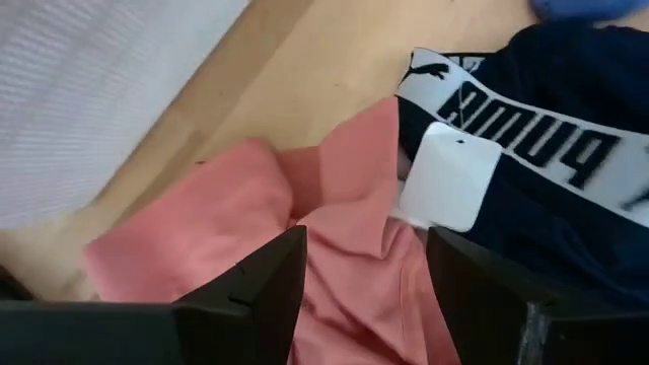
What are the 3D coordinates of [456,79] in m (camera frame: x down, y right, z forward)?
(-0.053, 0.064, 0.162)

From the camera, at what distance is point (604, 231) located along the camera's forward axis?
0.374ft

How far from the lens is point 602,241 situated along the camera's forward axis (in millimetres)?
114

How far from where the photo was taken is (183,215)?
182 millimetres

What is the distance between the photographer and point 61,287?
0.22 meters

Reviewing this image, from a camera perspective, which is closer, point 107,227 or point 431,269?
point 431,269

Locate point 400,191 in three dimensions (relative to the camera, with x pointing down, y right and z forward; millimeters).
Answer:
(2, 32, 146)

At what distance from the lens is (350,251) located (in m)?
0.14

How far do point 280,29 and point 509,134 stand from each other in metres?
0.15

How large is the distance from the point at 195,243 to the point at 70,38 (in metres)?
0.10

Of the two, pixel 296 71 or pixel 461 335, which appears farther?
pixel 296 71

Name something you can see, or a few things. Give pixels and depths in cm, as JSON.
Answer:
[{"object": "pink garment", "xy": [335, 233], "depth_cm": 13.8}, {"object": "white tag", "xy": [445, 174], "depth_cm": 14.0}]

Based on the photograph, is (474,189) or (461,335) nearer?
(461,335)

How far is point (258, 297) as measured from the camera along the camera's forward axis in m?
0.06

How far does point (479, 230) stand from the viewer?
0.430 ft

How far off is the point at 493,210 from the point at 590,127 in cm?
5.1

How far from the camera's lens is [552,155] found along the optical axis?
0.431 feet

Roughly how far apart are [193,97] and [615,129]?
220 mm
